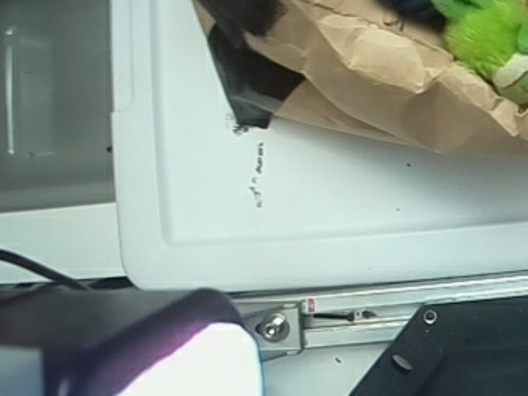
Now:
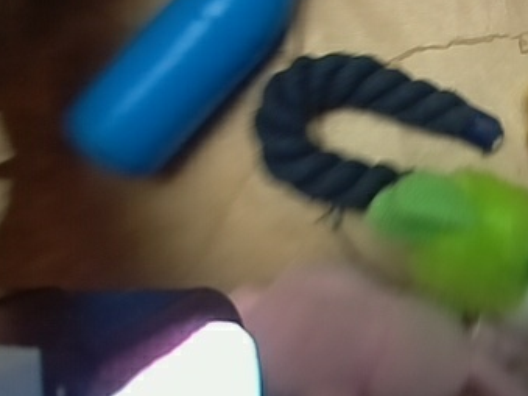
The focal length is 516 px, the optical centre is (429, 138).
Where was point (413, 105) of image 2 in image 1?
out of view
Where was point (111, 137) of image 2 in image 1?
out of view
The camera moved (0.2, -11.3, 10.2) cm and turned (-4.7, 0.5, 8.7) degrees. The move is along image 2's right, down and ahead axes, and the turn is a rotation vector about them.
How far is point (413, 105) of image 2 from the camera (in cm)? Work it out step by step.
Match in image 1: out of view, so can't triangulate
Depth by eye ≈ 18.7 cm
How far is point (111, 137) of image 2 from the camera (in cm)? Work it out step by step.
Match in image 1: out of view, so can't triangulate
Depth by eye ≈ 16.0 cm
